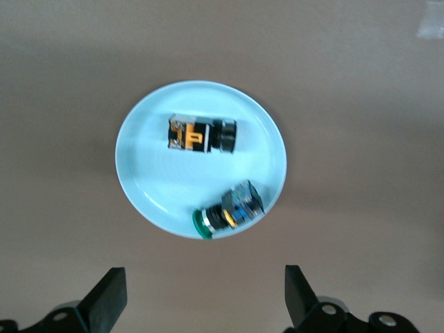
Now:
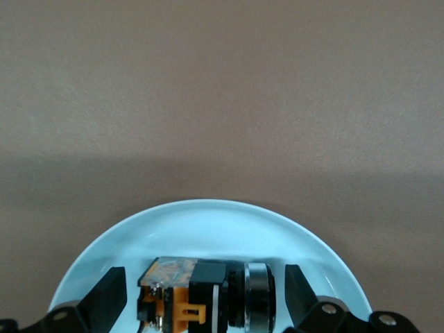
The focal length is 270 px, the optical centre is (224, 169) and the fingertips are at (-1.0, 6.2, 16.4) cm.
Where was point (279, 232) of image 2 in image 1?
[243, 105]
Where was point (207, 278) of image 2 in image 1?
[203, 122]
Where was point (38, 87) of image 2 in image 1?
out of view
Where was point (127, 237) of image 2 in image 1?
[157, 101]
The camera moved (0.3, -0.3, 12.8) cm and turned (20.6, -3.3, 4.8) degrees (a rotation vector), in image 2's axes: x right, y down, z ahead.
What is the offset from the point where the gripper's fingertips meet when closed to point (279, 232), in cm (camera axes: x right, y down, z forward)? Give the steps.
Same point in image 1: (243, 105)
Lens distortion: small
With the camera's turn undone = (243, 105) rotated by (-20.6, 3.3, -4.8) degrees = (257, 201)
Disparity in y = 201 − 232 = -31 px
Pixels from centre = 201 − 169 = 32 px
Depth = (focal length × move down − pixels from centre × move ahead) ÷ disparity = (270 × (-0.3) − 32 × 12.8) ÷ (-31) = (-81 − 409.6) ÷ (-31) = -490.6 ÷ (-31) = 15.8 cm
Right of the camera = (x − centre x) × depth ÷ focal length = (279 − 224) × 15.8 ÷ 270 = 3.2 cm
Down from the camera = (y − centre y) × depth ÷ focal length = (232 − 169) × 15.8 ÷ 270 = 3.7 cm
Offset = (right, down, depth) − fingertips = (3.2, 3.7, 15.8) − (-1.0, 6.2, 16.4) = (4.2, -2.5, -0.6) cm
If I closed now, would that point be between the fingertips? no
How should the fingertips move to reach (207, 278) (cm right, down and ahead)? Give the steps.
Same point in image 1: (203, 122)
Lens distortion: small
With the camera's turn undone = (203, 122) rotated by (-20.6, 3.3, -4.8) degrees = (219, 221)
Disparity in y = 221 − 278 = -57 px
Pixels from centre = 221 − 169 = 52 px
Depth = (focal length × move down − pixels from centre × move ahead) ÷ disparity = (270 × (-0.3) − 52 × 12.8) ÷ (-57) = (-81 − 665.6) ÷ (-57) = -746.6 ÷ (-57) = 13.1 cm
Right of the camera = (x − centre x) × depth ÷ focal length = (207 − 224) × 13.1 ÷ 270 = -0.8 cm
Down from the camera = (y − centre y) × depth ÷ focal length = (278 − 169) × 13.1 ÷ 270 = 5.3 cm
Offset = (right, down, depth) − fingertips = (-0.8, 5.3, 13.1) − (-1.0, 6.2, 16.4) = (0.2, -0.9, -3.3) cm
If I closed now, would that point be between the fingertips? maybe
